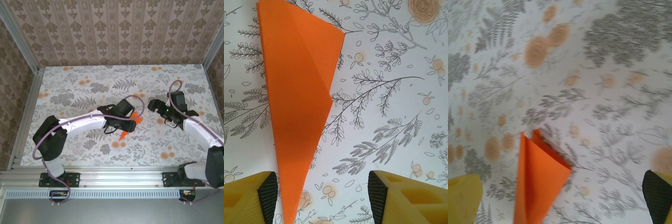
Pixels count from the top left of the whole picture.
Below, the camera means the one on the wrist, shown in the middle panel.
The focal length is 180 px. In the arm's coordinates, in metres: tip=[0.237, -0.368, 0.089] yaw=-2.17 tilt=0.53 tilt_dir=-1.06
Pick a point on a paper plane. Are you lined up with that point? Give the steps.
Paper plane: at (299, 107)
Where the gripper would land: (302, 152)
Gap right in the picture ≈ -0.002 m
Gap up in the picture ≈ 0.040 m
Picture right, in the arm's axes = (cos(yaw), sin(yaw)) = (cos(-2.17), sin(-2.17)) = (-0.564, -0.826)
Picture up, in the arm's axes = (-sin(yaw), cos(yaw)) = (0.826, -0.564)
Move = gap right × picture right + gap up × picture up = -0.002 × (-0.564, -0.826) + 0.040 × (0.826, -0.564) = (0.034, -0.021) m
New position = tip + move = (0.237, -0.368) + (0.034, -0.021) = (0.271, -0.389) m
Length of the move = √(0.034² + (-0.021)²) = 0.040 m
Lined up (within 0.02 m)? 0.040 ≥ 0.02, so no
